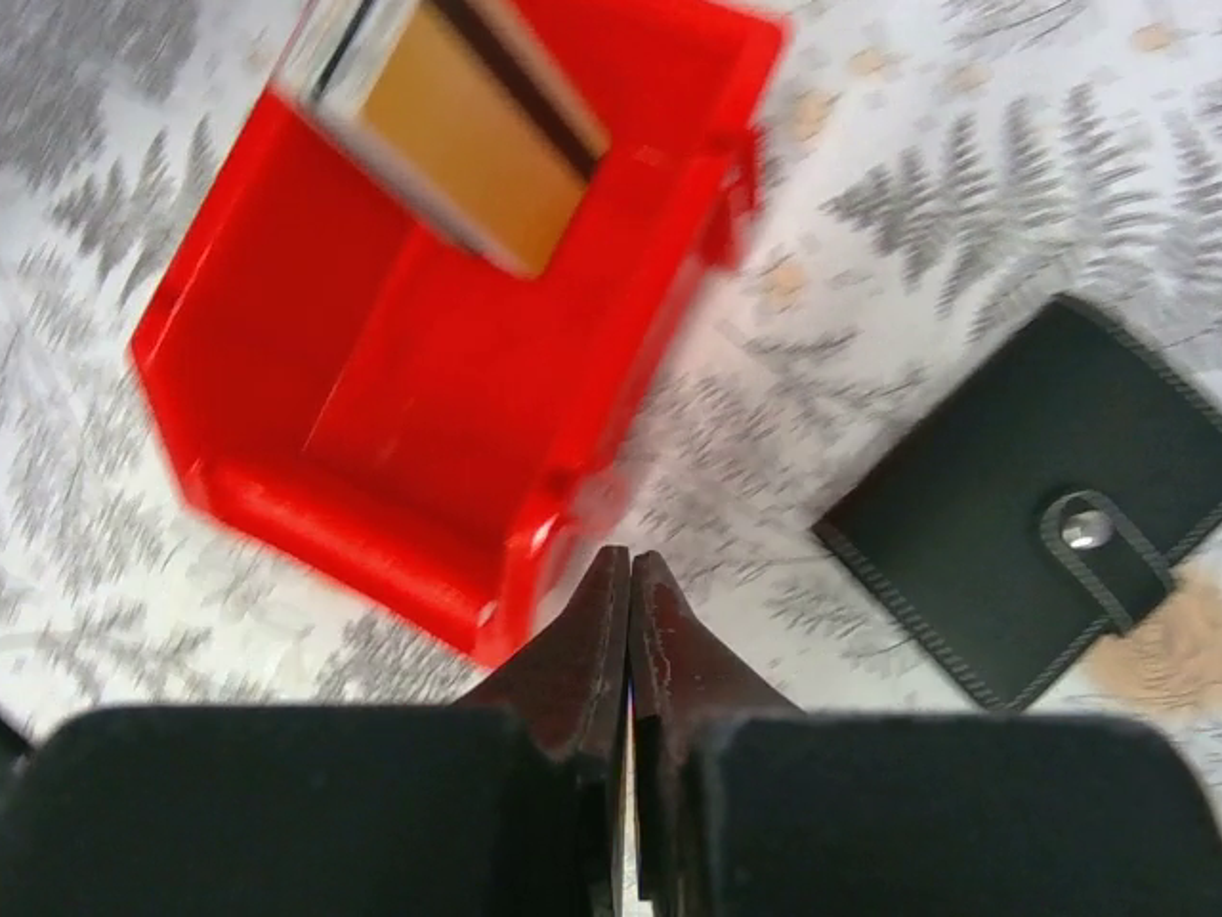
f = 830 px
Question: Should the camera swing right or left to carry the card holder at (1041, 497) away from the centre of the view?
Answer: left

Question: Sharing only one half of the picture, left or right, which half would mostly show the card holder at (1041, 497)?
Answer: right

